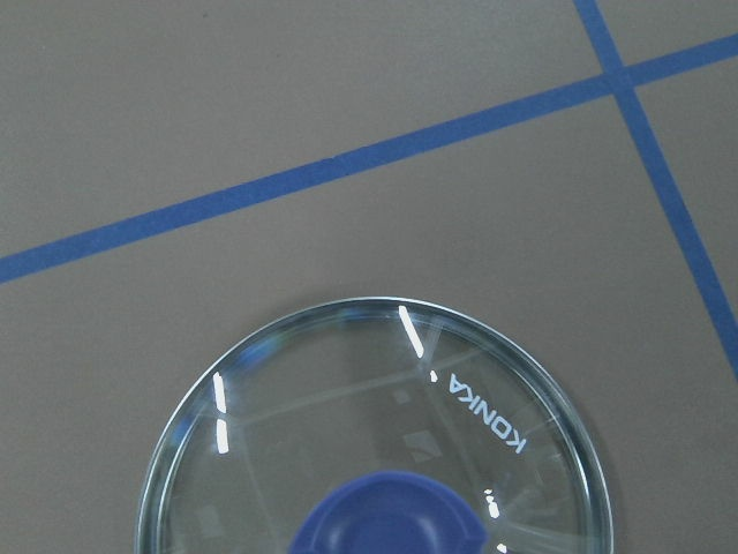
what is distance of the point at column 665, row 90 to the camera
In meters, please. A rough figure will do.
~0.26 m
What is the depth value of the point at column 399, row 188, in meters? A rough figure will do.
~0.24 m
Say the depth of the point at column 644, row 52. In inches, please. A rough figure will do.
~10 in
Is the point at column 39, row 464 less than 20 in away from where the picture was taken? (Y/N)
Y
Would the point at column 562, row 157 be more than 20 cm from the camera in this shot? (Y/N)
Y
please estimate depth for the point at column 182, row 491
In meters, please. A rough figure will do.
~0.22 m
